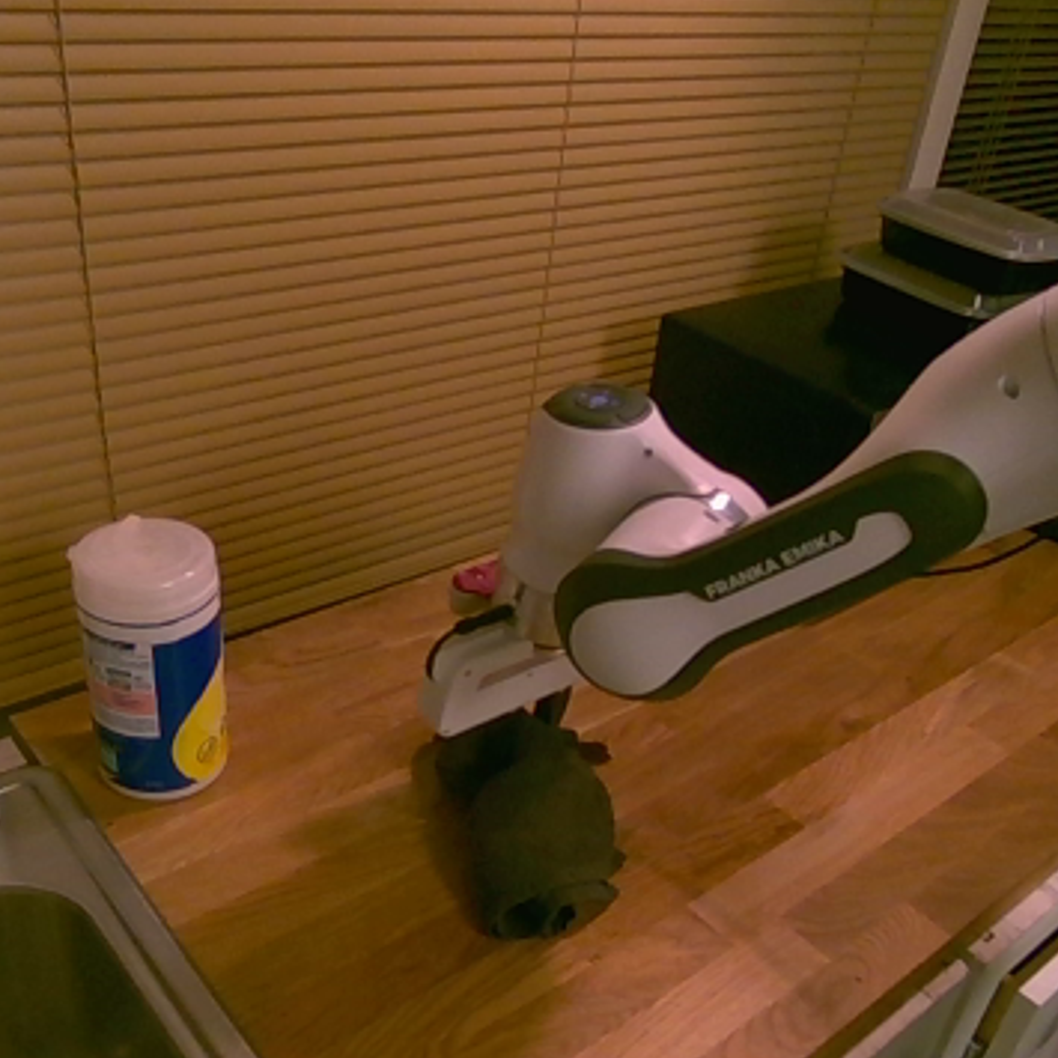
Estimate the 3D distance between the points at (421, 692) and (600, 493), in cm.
20.6
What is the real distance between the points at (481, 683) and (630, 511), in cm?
17.0
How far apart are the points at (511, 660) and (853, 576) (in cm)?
28.7
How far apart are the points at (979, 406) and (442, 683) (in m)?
0.396
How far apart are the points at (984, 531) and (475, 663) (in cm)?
34.8
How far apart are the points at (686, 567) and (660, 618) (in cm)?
3.3
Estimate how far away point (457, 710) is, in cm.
84.5
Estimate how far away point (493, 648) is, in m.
0.832
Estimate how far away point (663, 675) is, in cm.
68.6
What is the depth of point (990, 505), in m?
0.590
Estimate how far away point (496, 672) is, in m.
0.849
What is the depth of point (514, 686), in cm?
86.9
